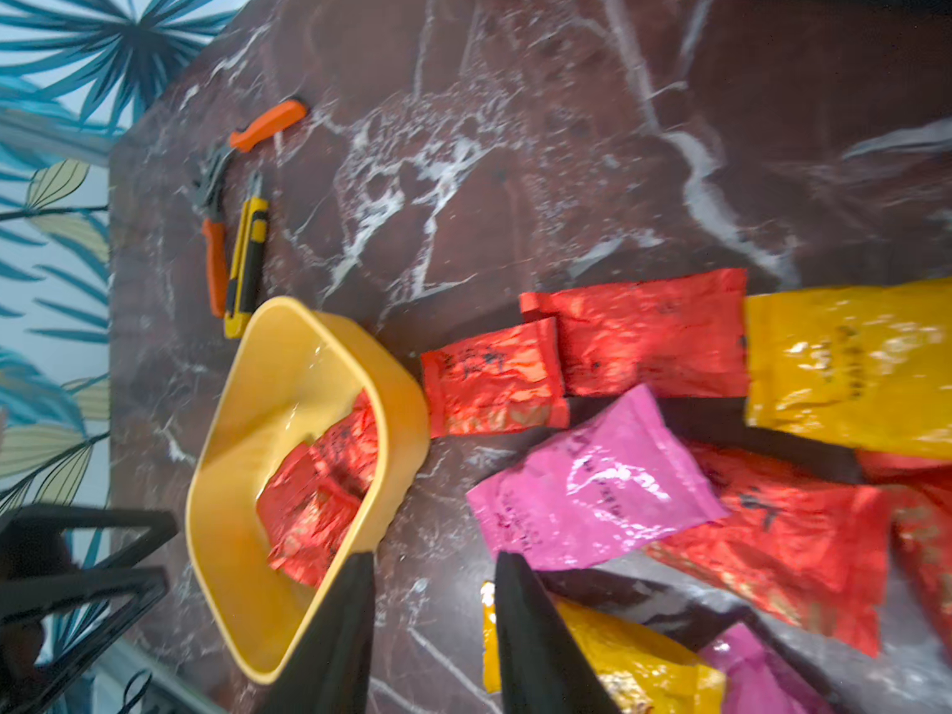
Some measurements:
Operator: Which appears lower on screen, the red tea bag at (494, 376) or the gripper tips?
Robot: The gripper tips.
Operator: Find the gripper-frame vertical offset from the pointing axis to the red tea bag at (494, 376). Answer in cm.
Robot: Down: 4.4 cm.
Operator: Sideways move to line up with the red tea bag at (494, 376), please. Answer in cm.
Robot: Right: 3.5 cm.
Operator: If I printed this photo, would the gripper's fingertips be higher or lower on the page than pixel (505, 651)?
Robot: Higher.
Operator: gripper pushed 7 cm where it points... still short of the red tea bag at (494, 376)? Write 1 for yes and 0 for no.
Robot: 1
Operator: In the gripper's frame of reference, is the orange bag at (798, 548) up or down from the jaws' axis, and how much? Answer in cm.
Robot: Down: 5.3 cm.
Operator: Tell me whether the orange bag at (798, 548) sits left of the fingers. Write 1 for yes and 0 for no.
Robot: 0
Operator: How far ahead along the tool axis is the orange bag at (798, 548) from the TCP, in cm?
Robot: Approximately 4.8 cm.
